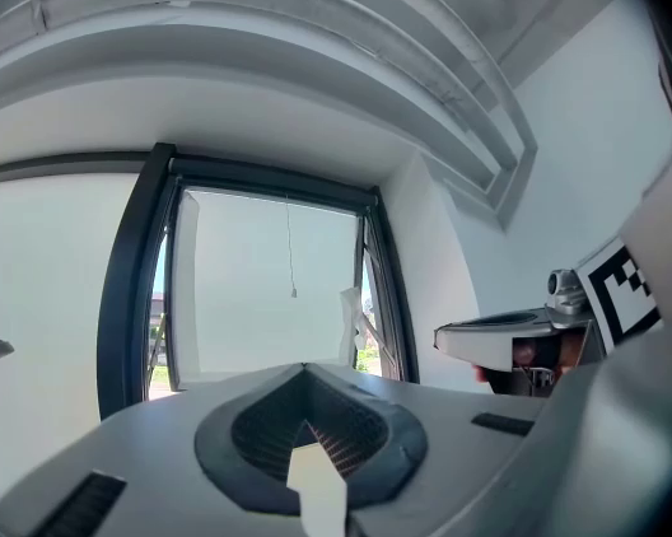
1. Does the spot at pixel (264, 152) or the spot at pixel (155, 205) sit farther from the camera?
A. the spot at pixel (155, 205)
B. the spot at pixel (264, 152)
B
2. Depth of the spot at pixel (455, 120) from the viewer?
A. 1.366 metres
B. 0.788 metres
B
3. How much distance separates the camera from the spot at pixel (307, 218)?
A. 1.914 metres
B. 2.932 metres
C. 1.249 metres
D. 0.815 metres
D
4. Tell me the distance between the spot at pixel (413, 219) and the spot at pixel (455, 120).
A. 0.966 metres
B. 0.672 metres
B
5. what is distance of the spot at pixel (420, 272) to the camera
A. 0.364 metres
B. 0.193 metres
C. 0.102 metres
D. 0.689 metres
D
6. From the camera's point of view, is the spot at pixel (413, 219) or the spot at pixel (472, 284) farther away?
A. the spot at pixel (472, 284)
B. the spot at pixel (413, 219)
B
7. Please determine how far apart the spot at pixel (307, 218) and the spot at pixel (155, 205) are.
A. 0.271 metres
B. 0.576 metres
B
